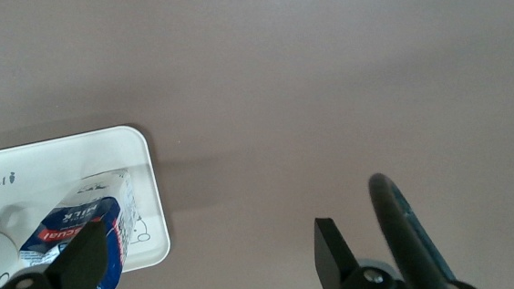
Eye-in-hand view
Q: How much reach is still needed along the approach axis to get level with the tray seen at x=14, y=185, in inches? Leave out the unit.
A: 12.6
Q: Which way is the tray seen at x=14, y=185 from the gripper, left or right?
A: left
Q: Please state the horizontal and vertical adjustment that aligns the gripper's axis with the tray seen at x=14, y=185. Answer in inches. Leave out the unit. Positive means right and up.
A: [-11.6, -4.1]
